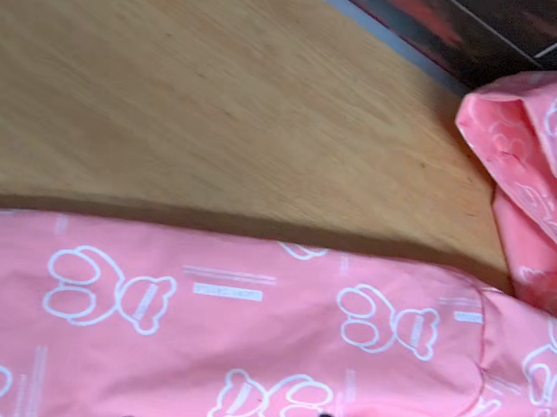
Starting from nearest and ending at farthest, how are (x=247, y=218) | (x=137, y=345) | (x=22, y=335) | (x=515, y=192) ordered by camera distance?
(x=22, y=335) < (x=137, y=345) < (x=247, y=218) < (x=515, y=192)

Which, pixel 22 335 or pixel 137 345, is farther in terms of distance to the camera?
pixel 137 345

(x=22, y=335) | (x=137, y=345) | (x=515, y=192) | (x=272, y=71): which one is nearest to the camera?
(x=22, y=335)

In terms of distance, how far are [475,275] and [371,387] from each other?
0.465 ft

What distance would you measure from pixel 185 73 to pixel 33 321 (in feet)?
0.604

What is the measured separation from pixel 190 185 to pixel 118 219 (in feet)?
0.175

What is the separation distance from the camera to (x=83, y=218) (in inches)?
8.65

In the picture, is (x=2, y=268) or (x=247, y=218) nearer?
(x=2, y=268)

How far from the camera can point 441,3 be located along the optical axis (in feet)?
1.137

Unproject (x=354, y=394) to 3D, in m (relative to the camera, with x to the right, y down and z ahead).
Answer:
(0.045, 0.112, 0.269)

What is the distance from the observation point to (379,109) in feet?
1.188

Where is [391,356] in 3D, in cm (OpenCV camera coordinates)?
(7.2, 9.2, 28.5)

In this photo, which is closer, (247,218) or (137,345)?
(137,345)

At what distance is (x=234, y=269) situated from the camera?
252mm

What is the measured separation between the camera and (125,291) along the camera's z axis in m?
0.220

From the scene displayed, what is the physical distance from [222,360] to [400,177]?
20.4 cm

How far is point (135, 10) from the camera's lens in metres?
0.277

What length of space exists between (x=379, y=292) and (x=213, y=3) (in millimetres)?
239

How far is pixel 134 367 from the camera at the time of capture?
0.699 ft

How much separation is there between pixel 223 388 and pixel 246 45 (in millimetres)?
235

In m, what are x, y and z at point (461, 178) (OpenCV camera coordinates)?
(0.155, -0.025, 0.385)

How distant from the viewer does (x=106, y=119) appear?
0.803 feet

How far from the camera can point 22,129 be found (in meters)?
0.218
